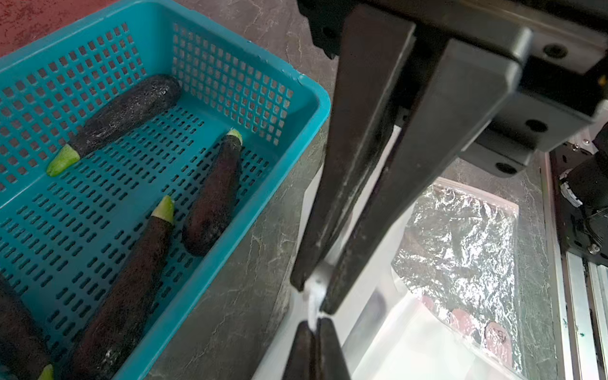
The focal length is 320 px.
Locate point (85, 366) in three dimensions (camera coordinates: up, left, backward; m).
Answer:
(-0.116, 0.154, -0.250)

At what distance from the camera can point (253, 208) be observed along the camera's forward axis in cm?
25.6

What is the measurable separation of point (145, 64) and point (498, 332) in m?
0.50

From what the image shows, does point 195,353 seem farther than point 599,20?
Yes

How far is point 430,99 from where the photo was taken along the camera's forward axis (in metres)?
0.08

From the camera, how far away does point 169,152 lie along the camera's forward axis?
15.19 inches

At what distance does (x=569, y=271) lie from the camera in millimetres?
410

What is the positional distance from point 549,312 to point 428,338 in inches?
6.37

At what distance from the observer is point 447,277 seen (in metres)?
0.38

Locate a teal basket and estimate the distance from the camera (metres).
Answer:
(308,101), 0.343 metres

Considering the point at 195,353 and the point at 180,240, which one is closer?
the point at 195,353

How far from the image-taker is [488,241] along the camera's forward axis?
40.1cm

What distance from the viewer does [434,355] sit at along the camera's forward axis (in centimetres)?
33.3

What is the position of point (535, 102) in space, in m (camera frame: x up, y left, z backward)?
(0.025, -0.070, -0.093)

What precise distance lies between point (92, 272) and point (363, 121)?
0.32 metres

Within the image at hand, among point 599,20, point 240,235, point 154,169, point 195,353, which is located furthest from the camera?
point 154,169

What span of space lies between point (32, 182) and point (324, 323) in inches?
14.83

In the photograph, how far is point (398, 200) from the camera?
0.293 ft
